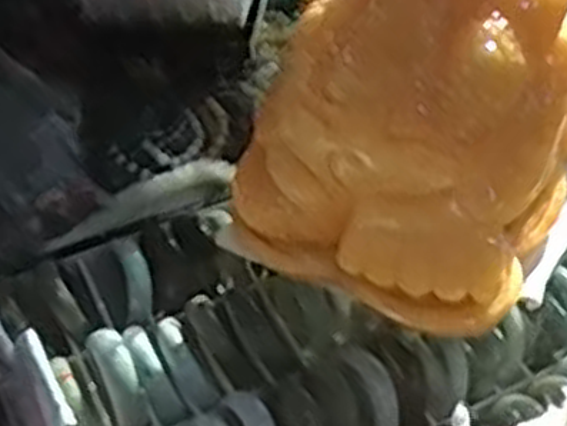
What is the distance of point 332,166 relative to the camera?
23.31 inches

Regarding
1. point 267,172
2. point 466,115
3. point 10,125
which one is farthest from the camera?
point 10,125

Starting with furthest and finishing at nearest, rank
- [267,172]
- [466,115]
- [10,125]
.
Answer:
[10,125] → [267,172] → [466,115]

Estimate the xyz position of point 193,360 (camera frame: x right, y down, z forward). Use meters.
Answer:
(-0.058, 0.098, 0.697)

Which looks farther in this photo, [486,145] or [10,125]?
[10,125]

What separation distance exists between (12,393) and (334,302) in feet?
0.718

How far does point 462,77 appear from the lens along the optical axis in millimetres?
570

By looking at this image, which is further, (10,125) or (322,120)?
(10,125)

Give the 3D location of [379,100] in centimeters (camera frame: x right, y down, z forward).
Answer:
(5.5, -6.4, 58.2)

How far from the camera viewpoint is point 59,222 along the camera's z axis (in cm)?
83.0

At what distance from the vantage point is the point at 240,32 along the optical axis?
32.45 inches

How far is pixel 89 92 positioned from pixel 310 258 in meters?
0.331

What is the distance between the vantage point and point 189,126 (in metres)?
0.877

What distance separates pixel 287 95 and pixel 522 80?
142mm

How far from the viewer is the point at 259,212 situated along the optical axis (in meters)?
0.645

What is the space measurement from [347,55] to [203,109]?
317mm

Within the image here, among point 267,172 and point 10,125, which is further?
point 10,125

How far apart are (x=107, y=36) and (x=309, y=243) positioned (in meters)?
0.305

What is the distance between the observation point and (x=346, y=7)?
610 mm

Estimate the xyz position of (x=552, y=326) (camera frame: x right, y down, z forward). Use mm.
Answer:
(191, 81, 708)

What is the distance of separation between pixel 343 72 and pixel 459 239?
0.389 ft

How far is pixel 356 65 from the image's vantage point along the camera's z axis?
0.596 meters

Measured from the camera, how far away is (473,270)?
582 mm
